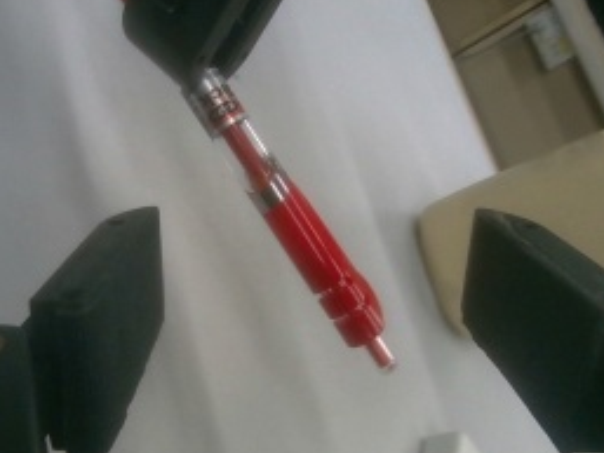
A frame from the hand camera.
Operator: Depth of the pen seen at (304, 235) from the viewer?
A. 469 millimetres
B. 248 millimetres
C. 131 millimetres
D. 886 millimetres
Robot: C
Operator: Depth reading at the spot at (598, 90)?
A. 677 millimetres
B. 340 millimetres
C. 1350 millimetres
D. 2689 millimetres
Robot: C
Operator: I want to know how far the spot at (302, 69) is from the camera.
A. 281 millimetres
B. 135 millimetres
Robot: A
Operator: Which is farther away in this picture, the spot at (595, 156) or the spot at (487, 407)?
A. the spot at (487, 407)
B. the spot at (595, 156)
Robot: A
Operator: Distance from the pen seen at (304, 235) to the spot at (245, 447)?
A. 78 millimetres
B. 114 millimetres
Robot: A
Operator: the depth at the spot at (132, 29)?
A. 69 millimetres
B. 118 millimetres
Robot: B
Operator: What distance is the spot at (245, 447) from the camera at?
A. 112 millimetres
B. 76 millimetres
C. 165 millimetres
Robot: C
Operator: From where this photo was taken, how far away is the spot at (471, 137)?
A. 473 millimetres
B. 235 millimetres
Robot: A
